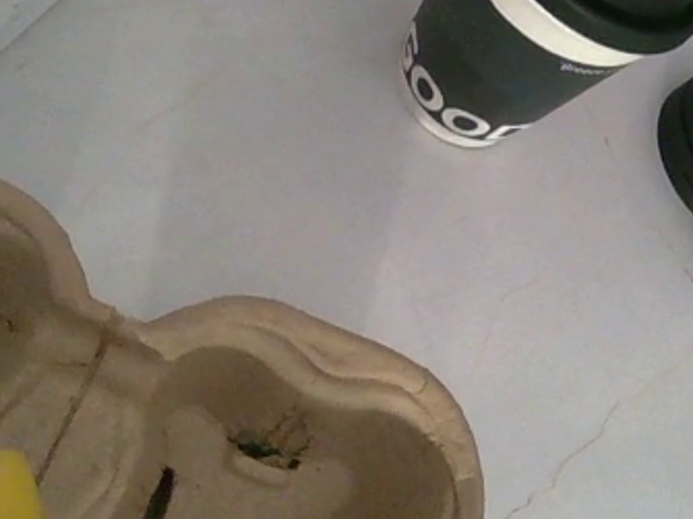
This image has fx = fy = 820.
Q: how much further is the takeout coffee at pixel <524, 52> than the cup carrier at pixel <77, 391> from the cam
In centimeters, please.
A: 5.8 cm
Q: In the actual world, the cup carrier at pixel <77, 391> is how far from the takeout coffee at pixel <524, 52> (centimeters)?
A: 16.2 cm
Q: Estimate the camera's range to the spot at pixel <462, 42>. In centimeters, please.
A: 27.1 cm
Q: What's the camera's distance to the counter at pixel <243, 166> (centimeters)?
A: 30.5 cm
